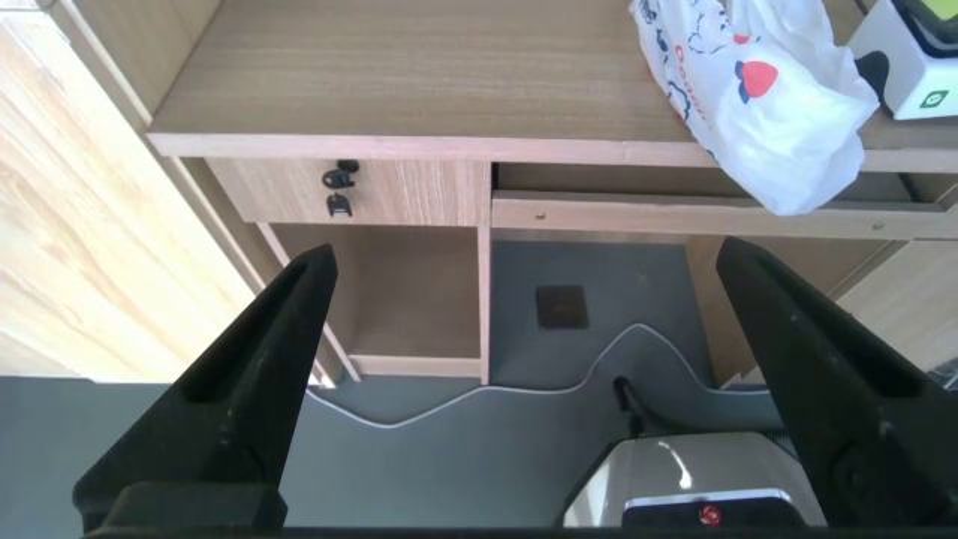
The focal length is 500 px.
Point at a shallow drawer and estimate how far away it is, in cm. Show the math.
Position in the image: (407, 192)
Edges: (224, 189), (486, 194)
Apparent size = √((486 - 224)² + (194 - 189)²) = 262 px
Real size ≈ 28.0 cm
Depth = focal length × real size / apparent size = 500 × 28.0 / 262 = 53.4 cm
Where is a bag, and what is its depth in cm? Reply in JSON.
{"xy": [773, 99], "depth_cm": 34.1}
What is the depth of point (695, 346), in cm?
108.4
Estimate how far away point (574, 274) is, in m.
1.183
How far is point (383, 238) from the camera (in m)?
1.094
